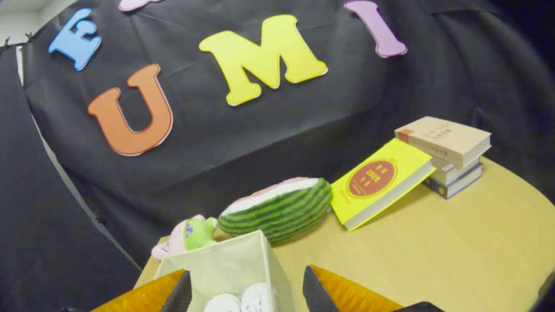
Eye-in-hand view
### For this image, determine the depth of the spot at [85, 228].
From where the picture was taken, the spot at [85, 228] is about 64.0 cm away.

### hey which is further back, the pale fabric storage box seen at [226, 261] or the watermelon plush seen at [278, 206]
Measured from the camera, the farther of the pale fabric storage box seen at [226, 261] and the watermelon plush seen at [278, 206] is the watermelon plush.

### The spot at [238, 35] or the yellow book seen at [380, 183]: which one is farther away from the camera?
Comparing how far the spot at [238, 35] and the yellow book seen at [380, 183] are from the camera, the farther is the spot at [238, 35].

